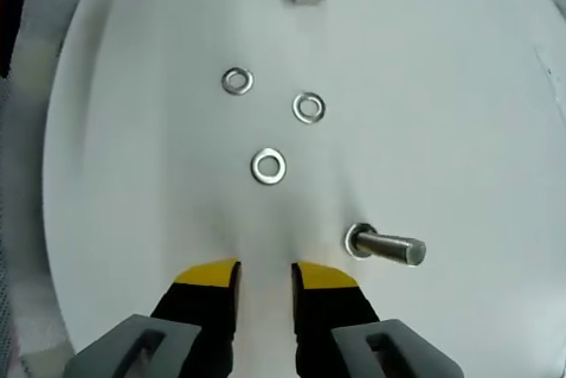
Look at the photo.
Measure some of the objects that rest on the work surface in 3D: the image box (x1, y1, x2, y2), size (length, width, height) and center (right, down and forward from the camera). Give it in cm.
- silver metal bolt: [343, 223, 426, 265]; [2.0, 1.6, 6.0]; [4.2, 2.6, 10.3] cm

